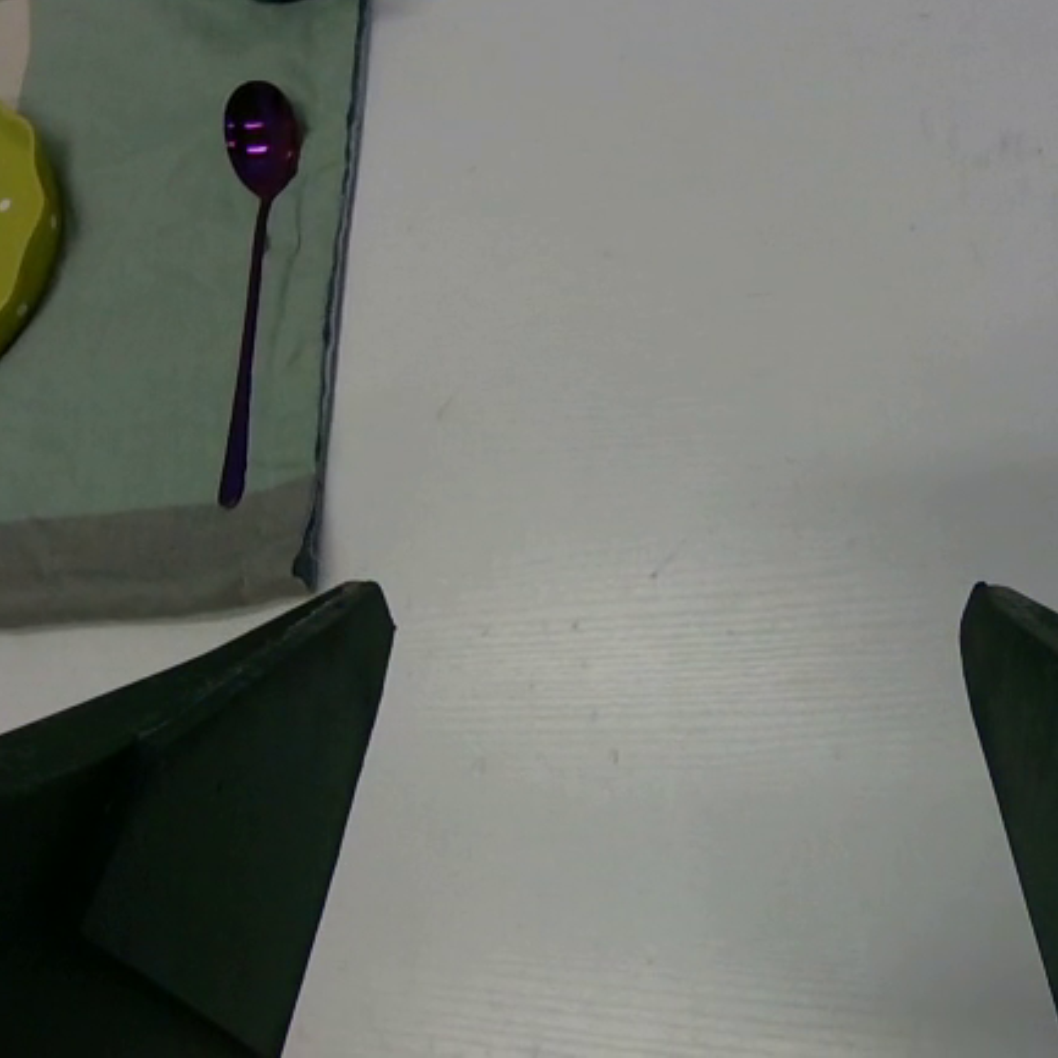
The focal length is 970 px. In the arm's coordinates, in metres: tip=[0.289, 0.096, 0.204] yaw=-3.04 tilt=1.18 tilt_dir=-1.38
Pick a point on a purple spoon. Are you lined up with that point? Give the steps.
Purple spoon: at (252, 301)
Where the gripper would land, going straight down: (809, 701)
Offset right in the image ≈ -0.246 m
Offset up in the image ≈ 0.185 m
Image right, in the arm's axes = (cos(yaw), sin(yaw)) = (cos(-3.04), sin(-3.04)) = (-0.995, -0.101)
Image up, in the arm's axes = (-sin(yaw), cos(yaw)) = (0.101, -0.995)
Move = offset right × image right + offset up × image up = -0.246 × (-0.995, -0.101) + 0.185 × (0.101, -0.995) = (0.263, -0.159) m
New position = tip + move = (0.289, 0.096) + (0.263, -0.159) = (0.552, -0.063) m
Length of the move = √(0.263² + (-0.159)²) = 0.307 m
Lined up (within 0.02 m)? 0.307 ≥ 0.02, so no
